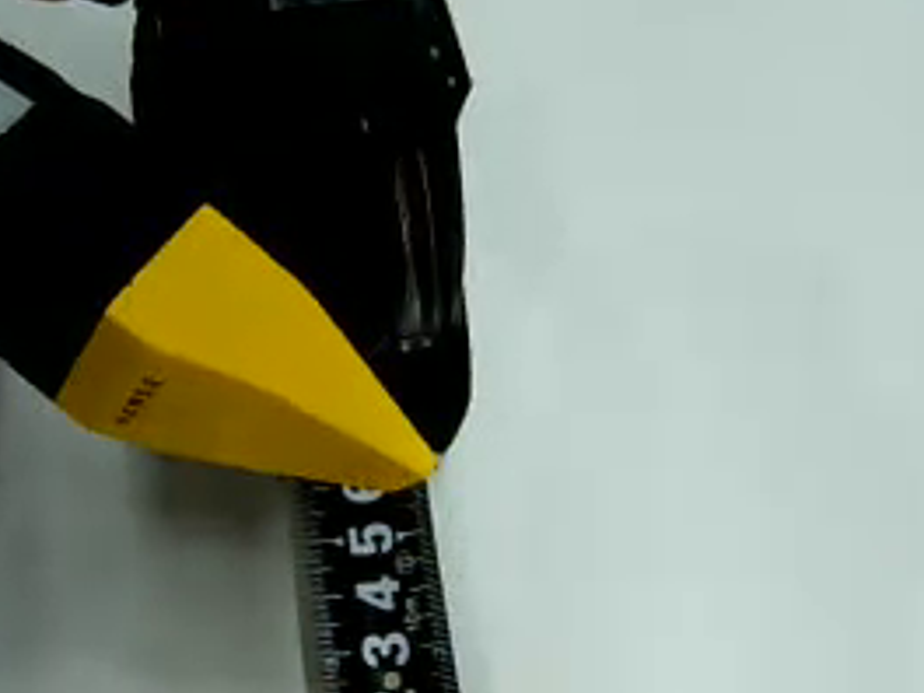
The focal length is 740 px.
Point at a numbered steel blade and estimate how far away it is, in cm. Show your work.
Location: (383, 663)
Edge pixels: (313, 668), (448, 646)
Apparent size = sqrt((448 - 313)^2 + (668 - 646)^2) = 137 px
True size ≈ 2.2 cm
Depth = focal length * true size / apparent size = 740 * 2.2 / 137 = 11.9 cm
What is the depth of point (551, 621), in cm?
13.8
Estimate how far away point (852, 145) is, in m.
0.179
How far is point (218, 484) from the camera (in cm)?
15.0
